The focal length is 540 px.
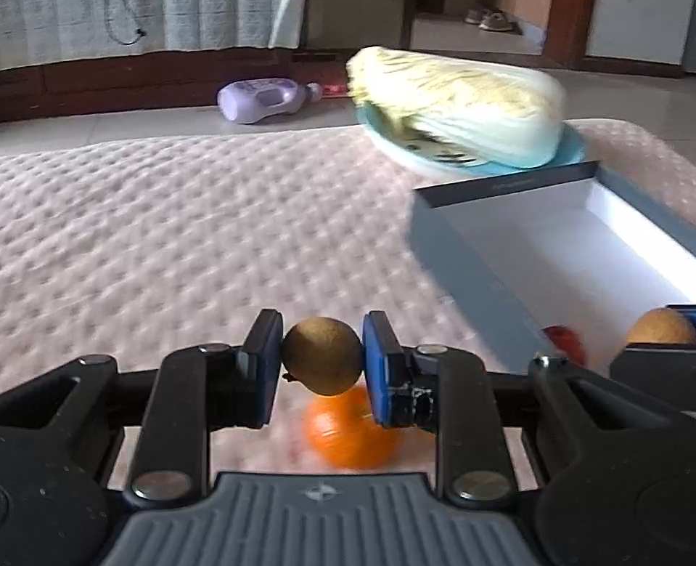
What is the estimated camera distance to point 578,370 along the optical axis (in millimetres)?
99

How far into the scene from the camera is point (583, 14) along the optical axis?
7.362 feet

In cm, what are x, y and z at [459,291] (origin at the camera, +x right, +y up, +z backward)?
(6.3, -0.6, -30.6)

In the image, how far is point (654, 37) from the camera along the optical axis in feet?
7.99

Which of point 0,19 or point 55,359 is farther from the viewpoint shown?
point 0,19

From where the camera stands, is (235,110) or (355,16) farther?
(355,16)

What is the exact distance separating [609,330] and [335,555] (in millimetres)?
294

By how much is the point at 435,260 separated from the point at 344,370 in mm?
188

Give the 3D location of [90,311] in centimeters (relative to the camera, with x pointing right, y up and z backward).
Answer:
(-14.6, -2.0, -28.5)

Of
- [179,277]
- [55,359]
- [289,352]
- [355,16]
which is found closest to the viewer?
[289,352]

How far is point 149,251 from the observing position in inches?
13.09

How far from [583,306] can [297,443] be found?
0.19m

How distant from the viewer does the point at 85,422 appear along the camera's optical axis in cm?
7.7

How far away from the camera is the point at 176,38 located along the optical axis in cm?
148.2

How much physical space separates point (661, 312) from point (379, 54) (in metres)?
0.38

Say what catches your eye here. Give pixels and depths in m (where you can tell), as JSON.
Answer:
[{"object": "brown kiwi", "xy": [321, 355], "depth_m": 0.146}, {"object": "blue plate", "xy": [516, 168]}]

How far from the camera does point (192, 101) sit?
162.2 centimetres

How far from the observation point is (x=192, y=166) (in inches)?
16.37
